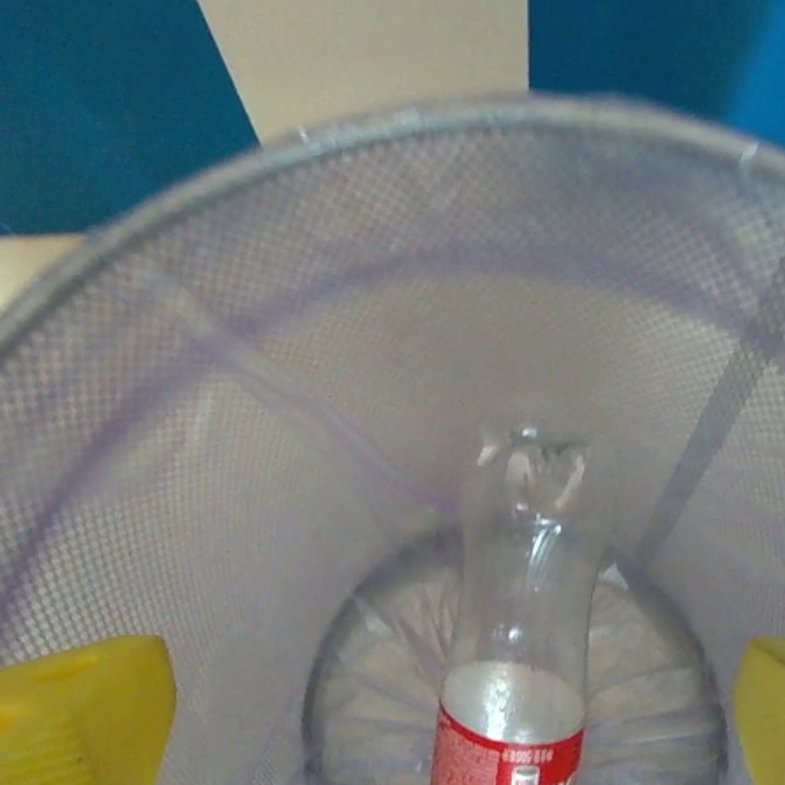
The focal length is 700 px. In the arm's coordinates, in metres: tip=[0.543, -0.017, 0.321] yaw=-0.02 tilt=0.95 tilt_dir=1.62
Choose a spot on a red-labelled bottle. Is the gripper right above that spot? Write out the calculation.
Red-labelled bottle: at (515, 706)
Where the gripper would land: (498, 741)
Gap right in the picture ~ 0.008 m
Gap up in the picture ~ 0.012 m
Picture right, in the arm's axes = (cos(yaw), sin(yaw)) = (cos(-0.02), sin(-0.02)) = (1.000, -0.020)
Picture up, in the arm's axes = (-sin(yaw), cos(yaw)) = (0.020, 1.000)
Move = gap right * picture right + gap up * picture up = 0.008 * (1.000, -0.020) + 0.012 * (0.020, 1.000) = (0.008, 0.012) m
Goal = tip + move = (0.543, -0.017) + (0.008, 0.012) = (0.551, -0.005) m
Length of the move = sqrt(0.008**2 + 0.012**2) = 0.014 m
Lined up (within 0.02 m)? 0.014 < 0.02, so yes
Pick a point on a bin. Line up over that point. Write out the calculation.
Bin: at (237, 441)
Where the gripper would land: (498, 741)
Gap right in the picture ~ -0.080 m
Gap up in the picture ~ 0.084 m
Picture right, in the arm's axes = (cos(yaw), sin(yaw)) = (cos(-0.02), sin(-0.02)) = (1.000, -0.020)
Picture up, in the arm's axes = (-sin(yaw), cos(yaw)) = (0.020, 1.000)
Move = gap right * picture right + gap up * picture up = -0.080 * (1.000, -0.020) + 0.084 * (0.020, 1.000) = (-0.078, 0.086) m
Goal = tip + move = (0.543, -0.017) + (-0.078, 0.086) = (0.465, 0.069) m
Length of the move = sqrt((-0.078)**2 + 0.086**2) = 0.116 m
Lined up before the move (within 0.02 m)? 0.116 >= 0.02, so no
